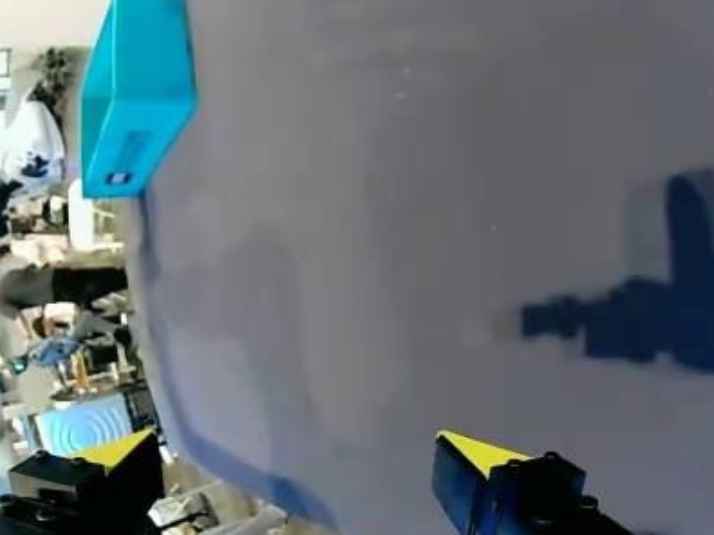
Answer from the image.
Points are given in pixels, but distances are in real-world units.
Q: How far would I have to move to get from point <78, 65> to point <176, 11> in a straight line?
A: 778.0 cm
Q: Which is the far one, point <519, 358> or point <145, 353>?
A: Point <145, 353>
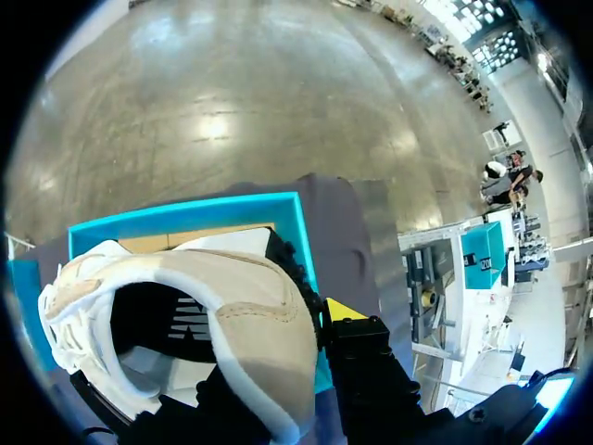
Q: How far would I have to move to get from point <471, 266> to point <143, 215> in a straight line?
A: 112.8 cm
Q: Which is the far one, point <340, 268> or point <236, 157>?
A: Point <236, 157>
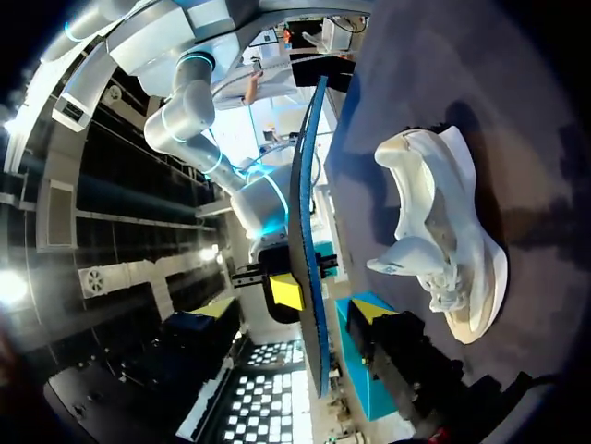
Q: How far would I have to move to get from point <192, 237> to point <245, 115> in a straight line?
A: 501.0 cm
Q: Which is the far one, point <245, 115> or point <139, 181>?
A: Point <139, 181>
